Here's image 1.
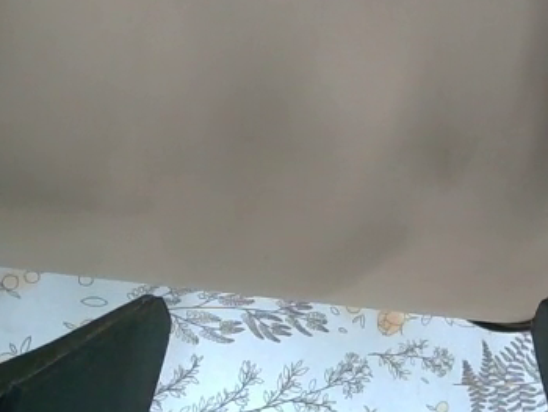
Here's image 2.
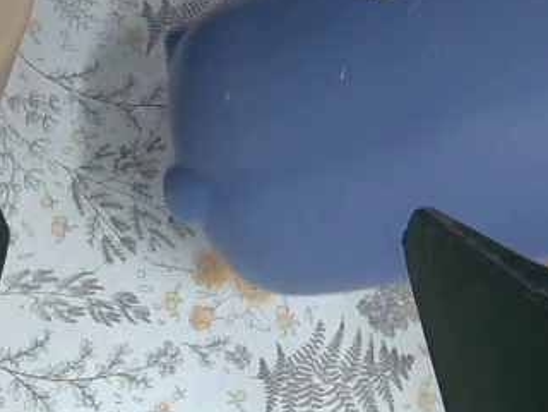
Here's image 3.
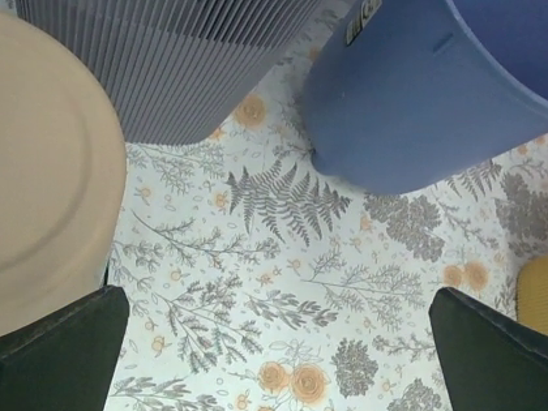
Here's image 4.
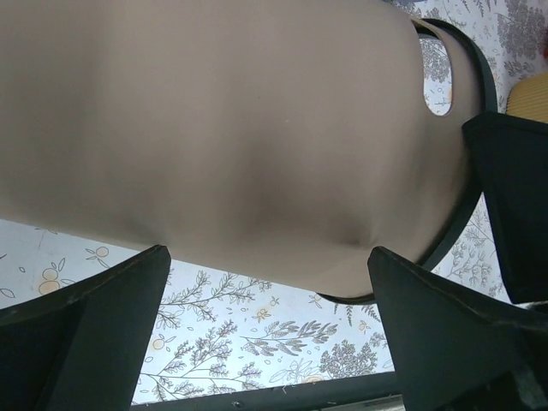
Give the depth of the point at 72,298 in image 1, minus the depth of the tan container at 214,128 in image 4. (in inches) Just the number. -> 6.8
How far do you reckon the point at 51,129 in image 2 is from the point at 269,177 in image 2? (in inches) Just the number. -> 8.0
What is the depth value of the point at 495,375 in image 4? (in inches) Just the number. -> 2.6
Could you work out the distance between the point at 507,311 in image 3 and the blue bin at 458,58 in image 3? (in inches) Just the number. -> 16.6
